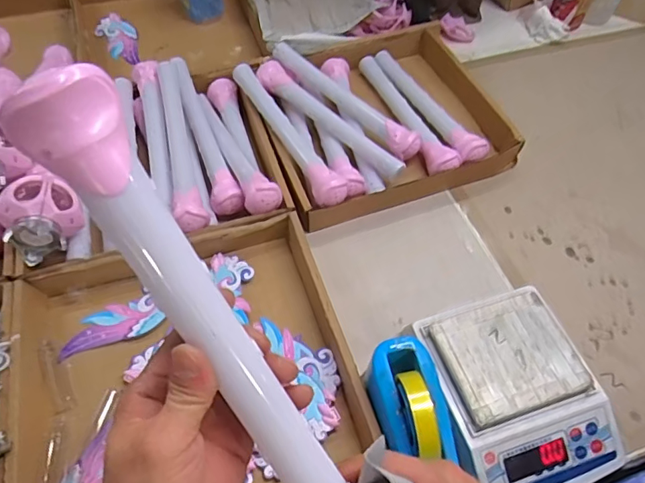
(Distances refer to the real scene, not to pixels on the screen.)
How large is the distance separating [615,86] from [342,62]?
735 millimetres

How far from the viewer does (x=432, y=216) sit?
2.511 feet

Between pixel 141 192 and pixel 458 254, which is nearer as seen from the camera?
pixel 141 192

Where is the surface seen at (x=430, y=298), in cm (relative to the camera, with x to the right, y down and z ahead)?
(15.1, 7.9, 68.1)

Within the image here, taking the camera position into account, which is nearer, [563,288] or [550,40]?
[563,288]

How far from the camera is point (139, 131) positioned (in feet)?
2.701

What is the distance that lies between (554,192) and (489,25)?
0.533 metres

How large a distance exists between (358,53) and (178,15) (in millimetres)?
412

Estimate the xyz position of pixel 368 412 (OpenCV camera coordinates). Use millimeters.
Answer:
(50, 189, 537)

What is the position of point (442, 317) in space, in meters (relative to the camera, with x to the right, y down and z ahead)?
(0.146, 0.093, 0.594)

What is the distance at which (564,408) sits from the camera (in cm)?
54.1

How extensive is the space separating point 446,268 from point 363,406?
26.2 centimetres

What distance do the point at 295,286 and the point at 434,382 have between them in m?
0.243

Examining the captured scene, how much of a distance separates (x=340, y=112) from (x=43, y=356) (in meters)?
0.585

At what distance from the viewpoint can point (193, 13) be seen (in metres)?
1.018

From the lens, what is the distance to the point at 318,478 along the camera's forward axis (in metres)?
0.263

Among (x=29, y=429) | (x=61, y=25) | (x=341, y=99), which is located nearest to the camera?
(x=29, y=429)

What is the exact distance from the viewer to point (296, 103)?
84.5 cm

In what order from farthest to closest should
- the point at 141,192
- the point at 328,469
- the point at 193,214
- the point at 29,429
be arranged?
the point at 193,214, the point at 29,429, the point at 328,469, the point at 141,192

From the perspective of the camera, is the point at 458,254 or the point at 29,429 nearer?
the point at 29,429

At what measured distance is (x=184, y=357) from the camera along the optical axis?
235 millimetres

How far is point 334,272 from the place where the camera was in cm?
68.8

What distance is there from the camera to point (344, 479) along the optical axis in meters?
0.276
